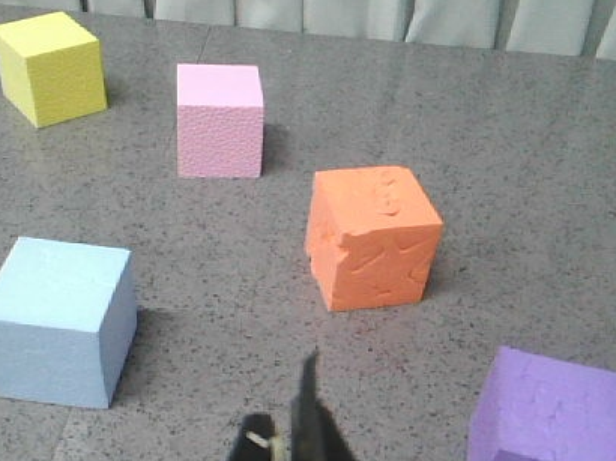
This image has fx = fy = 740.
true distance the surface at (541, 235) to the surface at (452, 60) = 268 millimetres
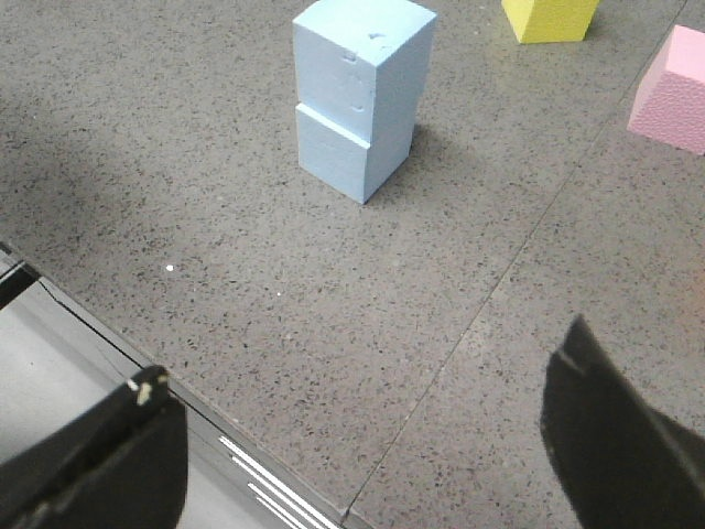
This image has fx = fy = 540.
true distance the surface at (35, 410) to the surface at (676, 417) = 1124 millimetres
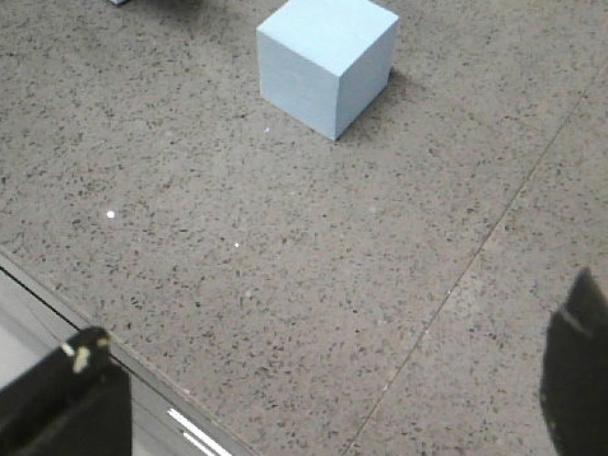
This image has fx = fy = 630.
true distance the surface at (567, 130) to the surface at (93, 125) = 296 millimetres
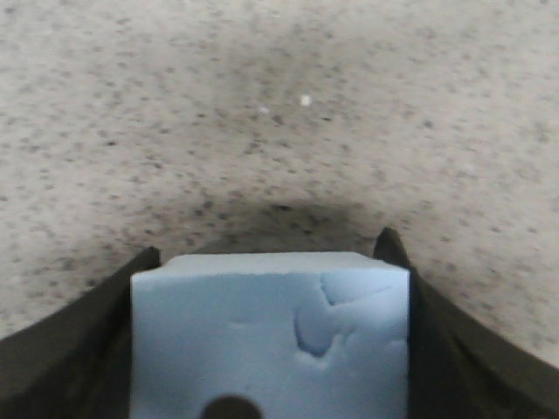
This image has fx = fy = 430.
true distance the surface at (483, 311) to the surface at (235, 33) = 137 millimetres
